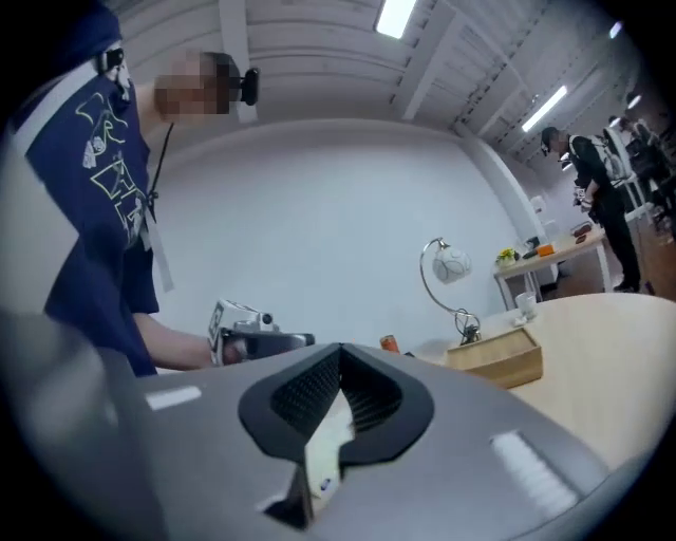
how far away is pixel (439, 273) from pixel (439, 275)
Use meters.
0.007 m.
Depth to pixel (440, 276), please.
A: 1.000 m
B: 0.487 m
B: 0.487 m
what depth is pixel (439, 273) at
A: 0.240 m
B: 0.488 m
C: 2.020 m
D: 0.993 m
B: 0.488 m
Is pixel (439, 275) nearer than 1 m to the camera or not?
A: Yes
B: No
A: Yes
